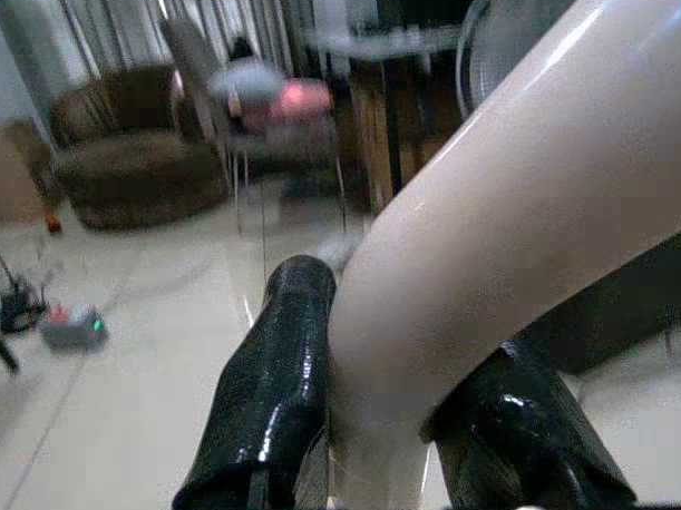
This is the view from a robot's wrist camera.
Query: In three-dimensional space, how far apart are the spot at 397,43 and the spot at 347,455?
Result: 39.5 inches
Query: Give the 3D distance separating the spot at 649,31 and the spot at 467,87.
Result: 33.1 inches
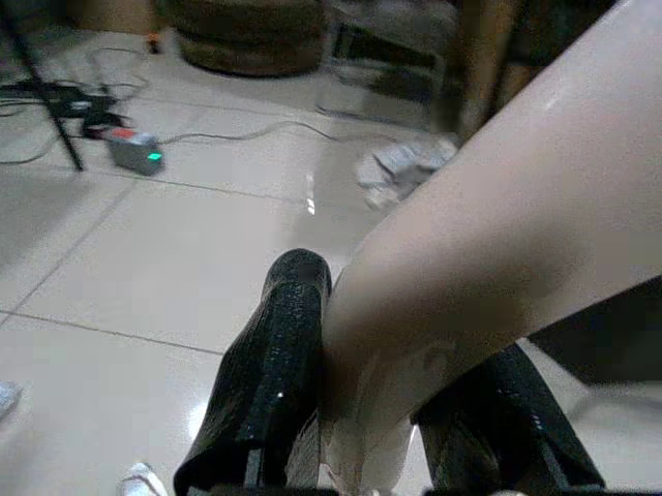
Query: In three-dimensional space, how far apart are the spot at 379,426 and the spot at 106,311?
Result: 37.1 inches
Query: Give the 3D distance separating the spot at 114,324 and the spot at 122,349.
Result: 2.6 inches
